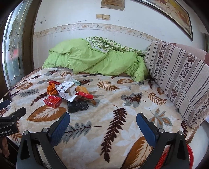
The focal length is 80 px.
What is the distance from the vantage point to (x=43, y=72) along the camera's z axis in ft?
1.973

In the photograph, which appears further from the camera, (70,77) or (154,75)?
(154,75)

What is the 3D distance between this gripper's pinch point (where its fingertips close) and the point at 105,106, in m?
0.217

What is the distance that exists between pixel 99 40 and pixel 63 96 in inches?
31.33

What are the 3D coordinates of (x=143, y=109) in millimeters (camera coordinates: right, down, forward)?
(195, 94, 343)

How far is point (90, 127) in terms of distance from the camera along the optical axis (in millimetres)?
237

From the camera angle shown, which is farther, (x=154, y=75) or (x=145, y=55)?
(x=145, y=55)

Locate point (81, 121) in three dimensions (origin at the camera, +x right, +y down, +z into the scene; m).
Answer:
(-0.073, 0.108, 0.254)

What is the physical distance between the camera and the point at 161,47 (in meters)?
0.452

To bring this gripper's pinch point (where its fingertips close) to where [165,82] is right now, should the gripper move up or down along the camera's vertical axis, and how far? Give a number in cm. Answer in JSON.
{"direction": "up", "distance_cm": 8.6}

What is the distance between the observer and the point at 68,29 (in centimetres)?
76.1

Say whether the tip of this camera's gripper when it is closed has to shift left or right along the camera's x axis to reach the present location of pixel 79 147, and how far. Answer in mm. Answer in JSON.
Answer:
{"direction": "left", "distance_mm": 65}

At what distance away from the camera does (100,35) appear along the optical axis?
33.18 inches

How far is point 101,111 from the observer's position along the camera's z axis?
309mm

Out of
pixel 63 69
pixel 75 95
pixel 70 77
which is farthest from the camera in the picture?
pixel 63 69

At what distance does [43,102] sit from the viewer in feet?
0.967

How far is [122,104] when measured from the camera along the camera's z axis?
36.8 cm

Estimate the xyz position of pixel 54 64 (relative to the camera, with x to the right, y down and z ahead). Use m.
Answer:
(-0.482, -0.251, 0.658)

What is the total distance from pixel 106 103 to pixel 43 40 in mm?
1290

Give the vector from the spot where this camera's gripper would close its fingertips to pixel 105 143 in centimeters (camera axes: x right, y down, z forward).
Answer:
(0.6, 12.0, 6.3)

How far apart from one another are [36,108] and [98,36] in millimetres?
933

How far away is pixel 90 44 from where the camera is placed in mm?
705

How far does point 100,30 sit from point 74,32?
1.113 ft

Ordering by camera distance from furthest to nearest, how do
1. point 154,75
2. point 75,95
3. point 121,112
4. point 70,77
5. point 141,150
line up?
point 154,75 → point 70,77 → point 121,112 → point 75,95 → point 141,150

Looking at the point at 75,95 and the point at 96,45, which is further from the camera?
the point at 96,45

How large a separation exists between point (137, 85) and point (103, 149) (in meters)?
0.495

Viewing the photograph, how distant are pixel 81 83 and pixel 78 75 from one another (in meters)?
0.122
